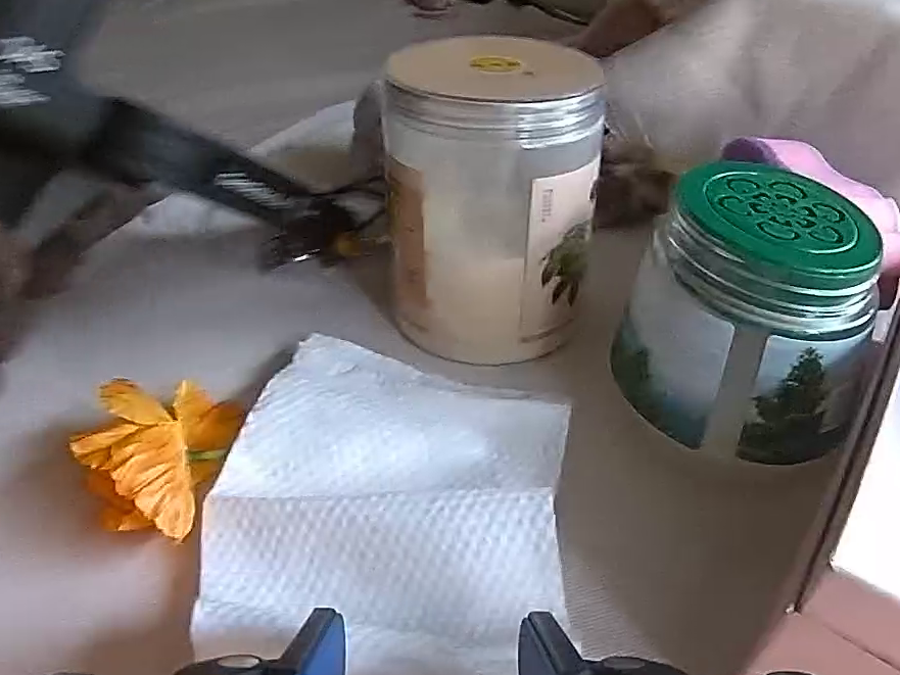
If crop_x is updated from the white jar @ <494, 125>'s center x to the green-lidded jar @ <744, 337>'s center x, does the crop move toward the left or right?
right

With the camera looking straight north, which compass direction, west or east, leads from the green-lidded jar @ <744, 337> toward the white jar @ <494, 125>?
west

